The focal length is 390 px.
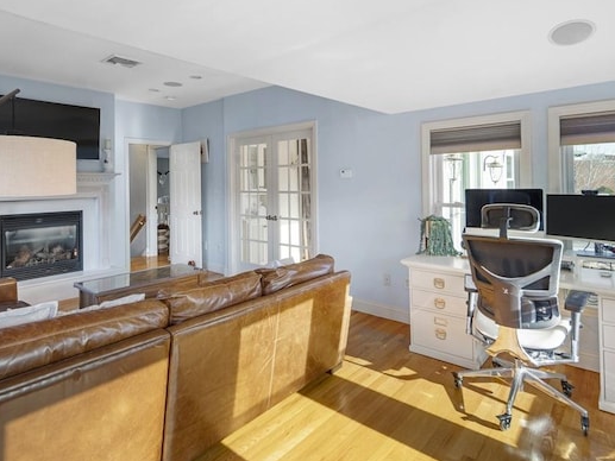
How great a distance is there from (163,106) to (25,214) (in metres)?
2.60

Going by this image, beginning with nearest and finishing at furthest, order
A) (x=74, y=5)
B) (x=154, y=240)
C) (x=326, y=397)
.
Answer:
(x=74, y=5) < (x=326, y=397) < (x=154, y=240)

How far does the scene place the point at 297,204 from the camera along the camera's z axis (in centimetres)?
492

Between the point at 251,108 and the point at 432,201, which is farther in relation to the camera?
the point at 251,108

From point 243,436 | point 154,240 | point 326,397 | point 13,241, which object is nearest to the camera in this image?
point 243,436

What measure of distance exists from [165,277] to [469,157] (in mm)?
2980

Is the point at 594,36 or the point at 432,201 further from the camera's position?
the point at 432,201

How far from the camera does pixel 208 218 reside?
5978mm

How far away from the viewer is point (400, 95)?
3245mm

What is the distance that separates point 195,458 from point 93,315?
90 cm

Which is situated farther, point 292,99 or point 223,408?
point 292,99

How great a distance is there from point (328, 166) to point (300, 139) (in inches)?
23.3

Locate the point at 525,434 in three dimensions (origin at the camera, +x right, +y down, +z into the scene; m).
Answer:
(1.16, 1.09, 2.16)

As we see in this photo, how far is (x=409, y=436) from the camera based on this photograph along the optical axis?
6.95 feet

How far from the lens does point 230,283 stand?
201 centimetres

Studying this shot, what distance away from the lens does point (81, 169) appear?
4.93m

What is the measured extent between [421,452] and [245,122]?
4.42 meters

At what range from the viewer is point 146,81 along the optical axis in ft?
15.3

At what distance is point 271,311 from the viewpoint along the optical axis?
2.08 m

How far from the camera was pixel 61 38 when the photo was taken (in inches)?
131

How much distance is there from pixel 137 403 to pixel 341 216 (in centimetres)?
324

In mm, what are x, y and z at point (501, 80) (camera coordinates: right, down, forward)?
(1373, -1073, 2866)

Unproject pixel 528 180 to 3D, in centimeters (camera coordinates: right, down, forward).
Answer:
(176, -40, 323)
